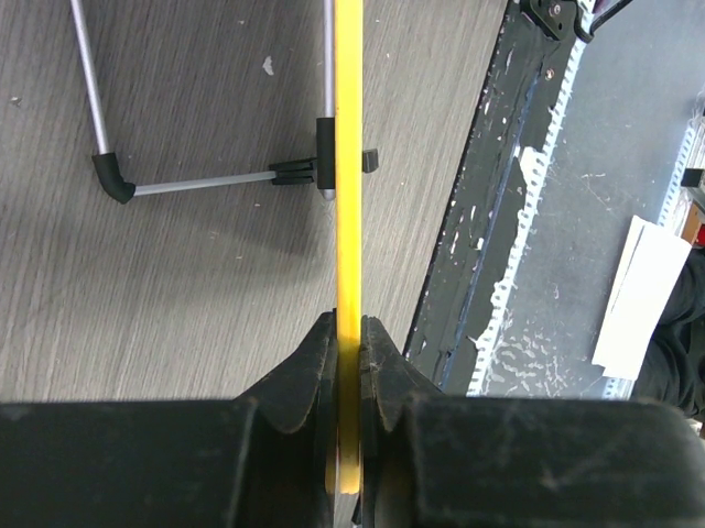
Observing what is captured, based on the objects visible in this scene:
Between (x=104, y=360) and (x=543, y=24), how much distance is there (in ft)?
1.445

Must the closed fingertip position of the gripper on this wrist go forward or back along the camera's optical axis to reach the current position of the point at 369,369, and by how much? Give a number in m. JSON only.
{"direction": "back", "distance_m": 0.053}

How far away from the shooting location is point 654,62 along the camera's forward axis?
0.587 meters

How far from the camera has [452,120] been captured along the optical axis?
39.1 centimetres

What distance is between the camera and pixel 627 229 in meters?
0.638

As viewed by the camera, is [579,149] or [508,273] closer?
[508,273]

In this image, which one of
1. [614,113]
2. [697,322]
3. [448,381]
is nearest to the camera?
[448,381]

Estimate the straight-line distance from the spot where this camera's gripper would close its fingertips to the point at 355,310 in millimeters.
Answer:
36

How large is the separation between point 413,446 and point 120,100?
0.258 metres

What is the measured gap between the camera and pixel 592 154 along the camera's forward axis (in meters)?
0.539

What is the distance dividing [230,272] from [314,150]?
97 millimetres

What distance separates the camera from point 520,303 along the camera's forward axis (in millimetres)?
509

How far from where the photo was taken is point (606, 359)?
66.8cm

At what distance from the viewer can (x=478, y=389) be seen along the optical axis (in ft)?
1.627

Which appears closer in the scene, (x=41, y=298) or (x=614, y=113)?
(x=41, y=298)

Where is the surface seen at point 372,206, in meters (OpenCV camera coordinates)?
(0.015, -0.043, 0.357)

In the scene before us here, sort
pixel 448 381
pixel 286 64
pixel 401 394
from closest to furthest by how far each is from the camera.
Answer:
pixel 401 394 < pixel 286 64 < pixel 448 381

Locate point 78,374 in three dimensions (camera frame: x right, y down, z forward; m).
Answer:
(-0.147, 0.059, 0.253)

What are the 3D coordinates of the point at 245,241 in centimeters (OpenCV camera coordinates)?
(-6.7, -1.4, 29.8)

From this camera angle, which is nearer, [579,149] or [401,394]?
[401,394]

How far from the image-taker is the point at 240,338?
31.0cm

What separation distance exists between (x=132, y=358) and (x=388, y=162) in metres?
0.218

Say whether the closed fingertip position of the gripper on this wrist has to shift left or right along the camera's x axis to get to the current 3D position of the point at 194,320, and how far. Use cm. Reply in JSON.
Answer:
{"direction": "left", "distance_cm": 9.4}

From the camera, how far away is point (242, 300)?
1.004 ft

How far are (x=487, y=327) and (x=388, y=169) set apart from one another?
213 mm

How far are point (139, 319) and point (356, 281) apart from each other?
19.9 cm

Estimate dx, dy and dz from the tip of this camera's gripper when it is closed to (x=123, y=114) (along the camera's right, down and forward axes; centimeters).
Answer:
(-11.4, -9.5, 9.2)
